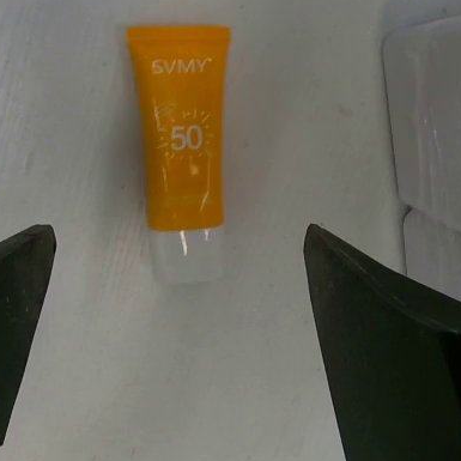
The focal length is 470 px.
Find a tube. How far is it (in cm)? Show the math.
Location: (180, 60)
Edge pixels: (178, 26), (178, 281)
Size in the image = 281 - 26 = 255 px
Actual size ≈ 11.5 cm
Depth = focal length * actual size / size in the image = 470 * 11.5 / 255 = 21.2 cm
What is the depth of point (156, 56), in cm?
19.9
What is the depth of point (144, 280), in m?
0.237
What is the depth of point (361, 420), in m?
0.100
